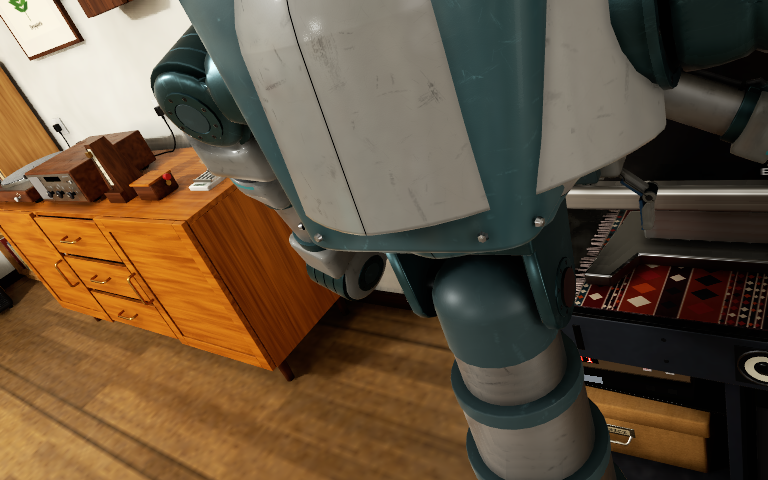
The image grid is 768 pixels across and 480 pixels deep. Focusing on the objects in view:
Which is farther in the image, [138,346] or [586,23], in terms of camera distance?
[138,346]

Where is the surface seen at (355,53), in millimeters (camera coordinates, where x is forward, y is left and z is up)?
(283, 14, 94)

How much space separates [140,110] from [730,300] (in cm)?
213.0

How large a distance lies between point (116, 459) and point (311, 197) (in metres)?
1.967

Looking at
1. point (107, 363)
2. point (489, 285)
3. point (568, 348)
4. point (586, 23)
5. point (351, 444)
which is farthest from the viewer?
point (107, 363)

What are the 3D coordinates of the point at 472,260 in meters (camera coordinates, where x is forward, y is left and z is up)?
(0.464, -0.073, -0.017)

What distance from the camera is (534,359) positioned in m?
0.467

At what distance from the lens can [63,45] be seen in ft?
7.322

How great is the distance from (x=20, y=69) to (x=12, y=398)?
4.917 ft

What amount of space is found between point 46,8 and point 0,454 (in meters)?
1.729

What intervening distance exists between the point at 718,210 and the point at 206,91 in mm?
828

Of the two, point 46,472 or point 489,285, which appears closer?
point 489,285

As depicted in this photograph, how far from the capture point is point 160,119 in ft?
7.263

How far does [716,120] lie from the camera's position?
0.563 metres

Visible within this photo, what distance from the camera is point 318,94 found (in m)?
0.300

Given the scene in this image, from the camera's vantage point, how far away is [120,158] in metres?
1.857

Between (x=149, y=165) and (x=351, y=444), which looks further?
(x=149, y=165)

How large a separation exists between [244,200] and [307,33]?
57.09 inches

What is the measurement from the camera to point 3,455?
219.1 centimetres

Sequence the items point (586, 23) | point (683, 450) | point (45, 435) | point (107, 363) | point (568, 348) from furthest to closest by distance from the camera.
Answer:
1. point (107, 363)
2. point (45, 435)
3. point (683, 450)
4. point (568, 348)
5. point (586, 23)

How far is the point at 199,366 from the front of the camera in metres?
2.229

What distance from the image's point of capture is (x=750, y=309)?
87.2 cm

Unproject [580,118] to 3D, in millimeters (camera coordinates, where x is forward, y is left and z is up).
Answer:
(305, -106, 66)
